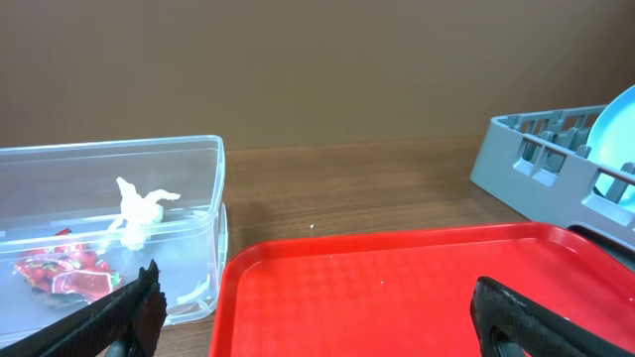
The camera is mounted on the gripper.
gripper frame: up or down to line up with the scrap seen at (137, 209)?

down

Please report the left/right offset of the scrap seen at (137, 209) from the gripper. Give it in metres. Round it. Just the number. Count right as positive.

-0.21

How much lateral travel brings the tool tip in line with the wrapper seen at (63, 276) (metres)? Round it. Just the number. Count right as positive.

-0.19

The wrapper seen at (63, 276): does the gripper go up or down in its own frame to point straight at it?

down

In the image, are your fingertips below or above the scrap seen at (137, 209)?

below

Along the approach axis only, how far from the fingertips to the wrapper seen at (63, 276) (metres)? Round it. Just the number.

0.11

